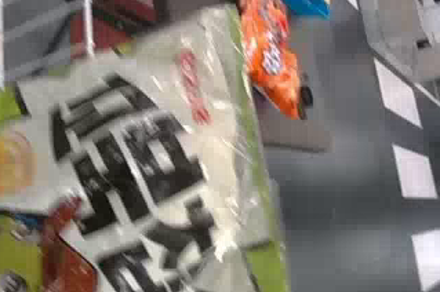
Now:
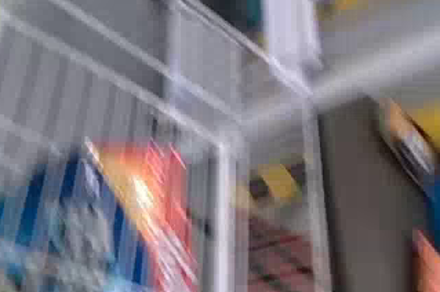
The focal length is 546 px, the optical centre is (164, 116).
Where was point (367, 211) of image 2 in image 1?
out of view
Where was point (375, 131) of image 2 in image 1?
out of view
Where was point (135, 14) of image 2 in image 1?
out of view
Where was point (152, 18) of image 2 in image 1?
out of view
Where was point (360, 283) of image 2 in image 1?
out of view
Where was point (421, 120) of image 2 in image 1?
out of view
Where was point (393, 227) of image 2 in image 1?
out of view
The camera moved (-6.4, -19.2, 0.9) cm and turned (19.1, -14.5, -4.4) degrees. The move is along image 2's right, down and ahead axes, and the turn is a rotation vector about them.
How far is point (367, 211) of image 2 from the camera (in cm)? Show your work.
In image 1: out of view, so can't triangulate
Depth by eye ≈ 109.0 cm
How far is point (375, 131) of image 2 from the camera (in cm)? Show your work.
In image 1: out of view, so can't triangulate
Depth by eye ≈ 126.5 cm
